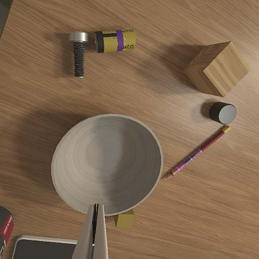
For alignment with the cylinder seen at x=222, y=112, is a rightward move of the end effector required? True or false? True
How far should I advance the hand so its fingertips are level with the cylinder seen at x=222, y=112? 0.151 m
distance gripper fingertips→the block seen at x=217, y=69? 0.227 m
